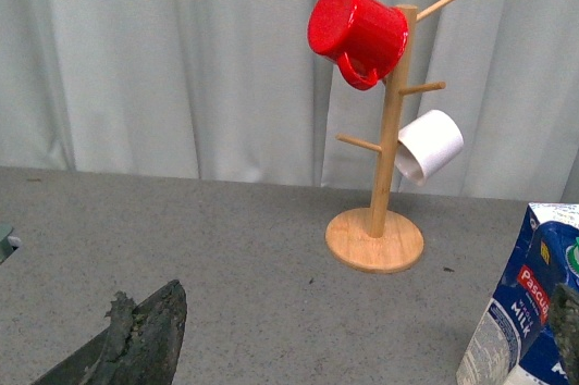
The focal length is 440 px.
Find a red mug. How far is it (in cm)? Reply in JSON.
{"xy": [356, 24], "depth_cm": 37.4}
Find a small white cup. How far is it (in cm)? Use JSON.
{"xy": [432, 146], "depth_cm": 50.1}
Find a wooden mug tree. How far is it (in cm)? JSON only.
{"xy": [384, 146], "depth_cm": 49.9}
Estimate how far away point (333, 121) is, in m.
0.627
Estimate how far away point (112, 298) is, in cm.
47.7
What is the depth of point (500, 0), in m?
0.534
